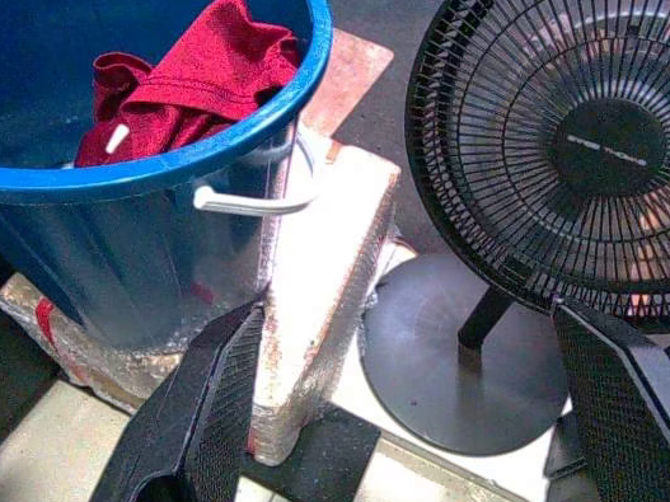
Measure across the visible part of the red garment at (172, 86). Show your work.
Actual span ~ 17.1 cm
Opposite edges: (91, 128), (288, 29)
Span in the image = sqrt((288 - 91)**2 + (128 - 29)**2) = 220 px
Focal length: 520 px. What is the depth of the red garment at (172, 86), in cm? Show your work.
Distance from the camera = focal length * actual span / span in the image = 520 * 17.1 / 220 = 40.4 cm
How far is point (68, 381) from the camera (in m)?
0.75
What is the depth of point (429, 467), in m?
0.76
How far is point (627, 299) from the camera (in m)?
0.46
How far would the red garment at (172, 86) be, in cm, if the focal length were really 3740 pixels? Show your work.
Distance from the camera = focal length * actual span / span in the image = 3740 * 17.1 / 220 = 290.7 cm
